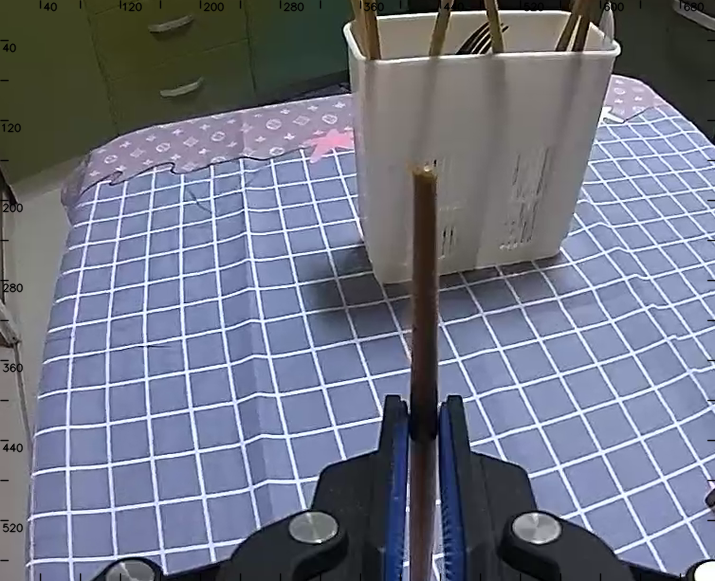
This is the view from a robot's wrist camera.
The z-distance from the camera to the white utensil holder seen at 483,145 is 30.5 cm.
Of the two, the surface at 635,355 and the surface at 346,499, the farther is the surface at 635,355.
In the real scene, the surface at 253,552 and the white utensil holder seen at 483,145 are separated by 27.2 cm, point to point.
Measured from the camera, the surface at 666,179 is 45.1 cm away.
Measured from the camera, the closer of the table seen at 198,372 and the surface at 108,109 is the table seen at 198,372.
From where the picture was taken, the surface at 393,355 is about 34.0 cm away.
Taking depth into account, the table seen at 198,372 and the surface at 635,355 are 26.5 cm apart.
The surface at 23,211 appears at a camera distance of 163.4 cm.
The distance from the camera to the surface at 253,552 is 7.2 cm.
